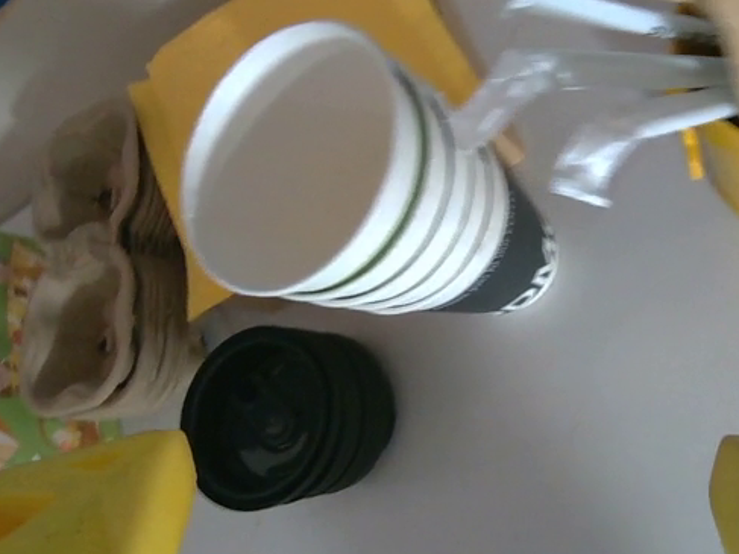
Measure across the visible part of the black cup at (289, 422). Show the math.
Actual size ~ 8.7 cm
Endpoints: (267, 326), (306, 496)
Apparent size = sqrt((306 - 267)**2 + (496 - 326)**2) = 174 px
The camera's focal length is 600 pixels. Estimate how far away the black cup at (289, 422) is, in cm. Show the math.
Depth = focal length * actual size / apparent size = 600 * 8.7 / 174 = 30.0 cm
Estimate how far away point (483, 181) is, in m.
0.213
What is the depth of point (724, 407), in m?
0.265
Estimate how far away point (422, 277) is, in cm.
21.0
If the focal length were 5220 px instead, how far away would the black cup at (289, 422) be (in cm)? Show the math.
Depth = focal length * actual size / apparent size = 5220 * 8.7 / 174 = 261.0 cm
